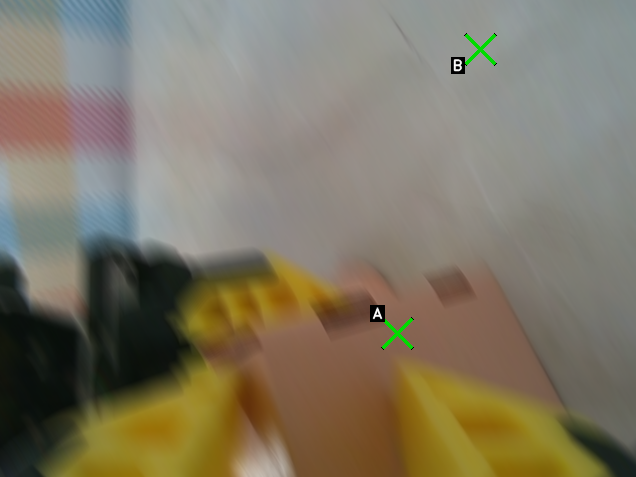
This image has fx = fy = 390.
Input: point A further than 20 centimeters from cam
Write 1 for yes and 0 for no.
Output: 0
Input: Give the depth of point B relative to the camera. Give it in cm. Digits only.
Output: 13.9
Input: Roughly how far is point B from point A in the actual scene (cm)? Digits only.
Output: 10.7
